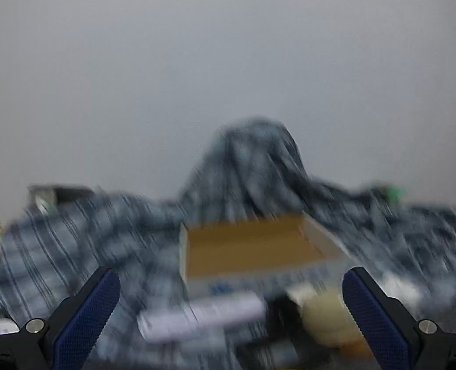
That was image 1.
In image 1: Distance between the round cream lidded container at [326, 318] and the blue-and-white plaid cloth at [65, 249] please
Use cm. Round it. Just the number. 40
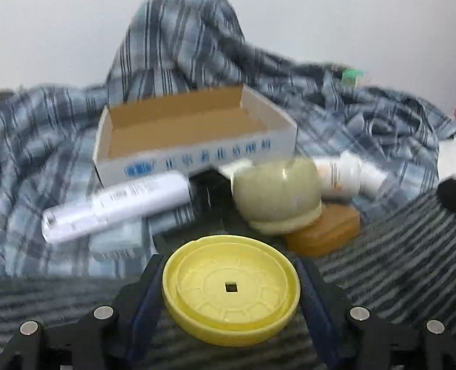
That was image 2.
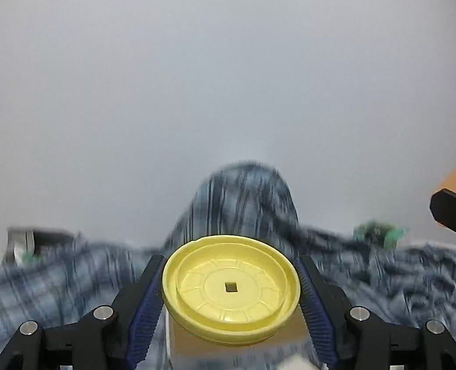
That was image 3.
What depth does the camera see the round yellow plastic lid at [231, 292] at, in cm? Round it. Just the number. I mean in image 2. 10
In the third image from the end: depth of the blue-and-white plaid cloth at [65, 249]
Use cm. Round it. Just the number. 39
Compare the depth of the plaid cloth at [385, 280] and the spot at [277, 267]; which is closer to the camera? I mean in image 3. spot at [277, 267]
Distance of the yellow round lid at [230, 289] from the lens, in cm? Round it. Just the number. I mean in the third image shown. 10
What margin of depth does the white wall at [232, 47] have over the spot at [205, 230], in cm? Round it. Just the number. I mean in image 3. 11
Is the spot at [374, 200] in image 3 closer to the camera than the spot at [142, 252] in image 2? nope
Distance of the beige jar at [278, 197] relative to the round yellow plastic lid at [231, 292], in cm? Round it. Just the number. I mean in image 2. 11
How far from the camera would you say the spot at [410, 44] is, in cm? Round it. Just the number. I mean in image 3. 65
